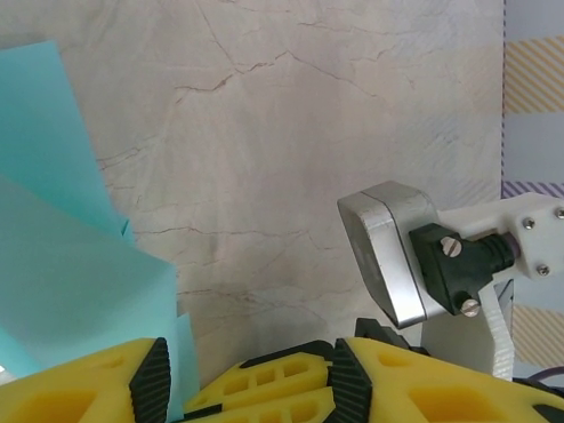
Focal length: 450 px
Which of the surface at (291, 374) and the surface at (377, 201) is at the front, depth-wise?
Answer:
the surface at (377, 201)
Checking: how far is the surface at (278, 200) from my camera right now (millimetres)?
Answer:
206 mm
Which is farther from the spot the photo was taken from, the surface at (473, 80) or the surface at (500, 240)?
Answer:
the surface at (473, 80)
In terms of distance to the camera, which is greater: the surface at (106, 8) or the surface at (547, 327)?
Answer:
the surface at (547, 327)
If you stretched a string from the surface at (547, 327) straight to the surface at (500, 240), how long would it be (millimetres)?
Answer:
575 mm
